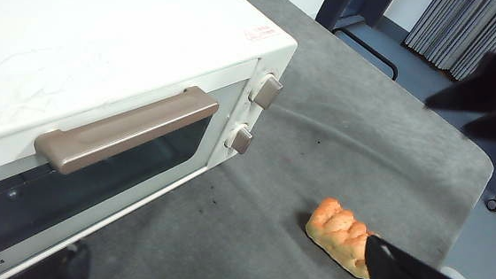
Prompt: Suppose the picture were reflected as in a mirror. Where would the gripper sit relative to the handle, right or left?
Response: left

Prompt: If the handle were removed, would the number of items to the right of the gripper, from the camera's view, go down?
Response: no

